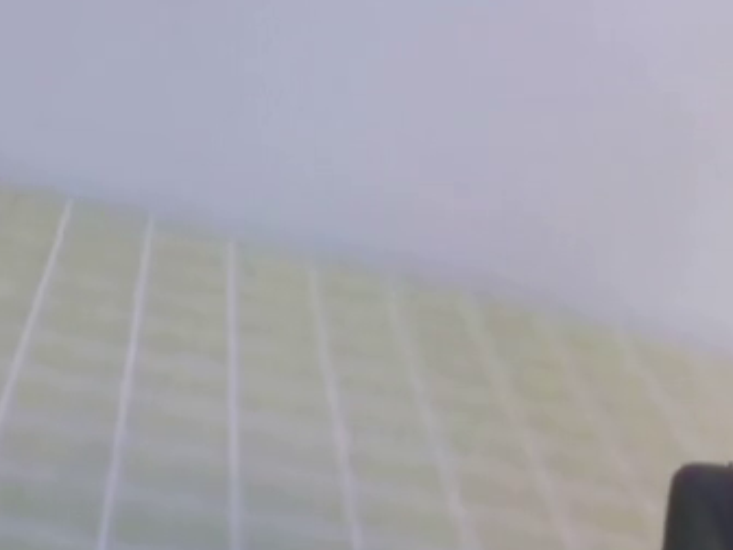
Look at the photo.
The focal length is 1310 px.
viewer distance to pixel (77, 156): 76.4 centimeters
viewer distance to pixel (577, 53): 75.7 centimeters
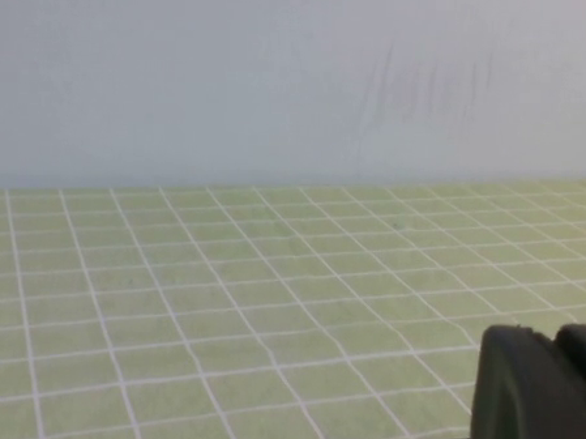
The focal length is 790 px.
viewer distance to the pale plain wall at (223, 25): 73.9 centimeters
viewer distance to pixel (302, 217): 76.2 centimeters
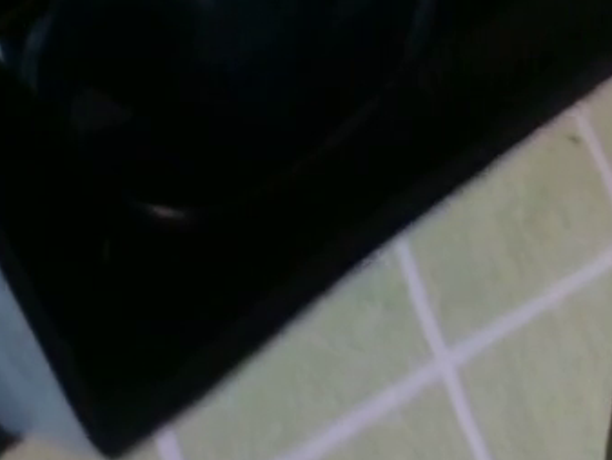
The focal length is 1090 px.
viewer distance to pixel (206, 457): 15.0 centimeters
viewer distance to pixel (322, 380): 16.0 centimeters
